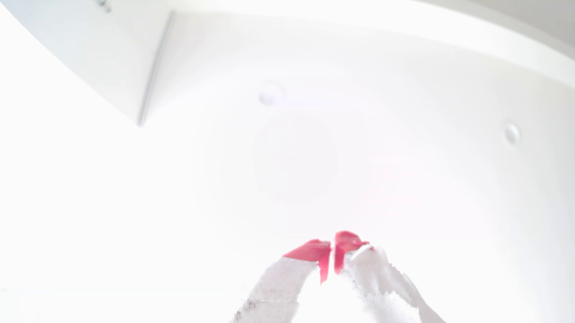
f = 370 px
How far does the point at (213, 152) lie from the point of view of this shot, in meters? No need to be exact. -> Somewhere near 0.24 meters.
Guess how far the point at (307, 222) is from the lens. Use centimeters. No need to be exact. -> Close to 24 centimeters.
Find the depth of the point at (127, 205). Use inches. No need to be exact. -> 9 inches.
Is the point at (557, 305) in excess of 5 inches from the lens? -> yes
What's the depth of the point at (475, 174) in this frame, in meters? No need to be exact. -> Close to 0.25 meters.
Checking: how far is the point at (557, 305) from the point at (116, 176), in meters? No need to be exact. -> About 0.39 meters.
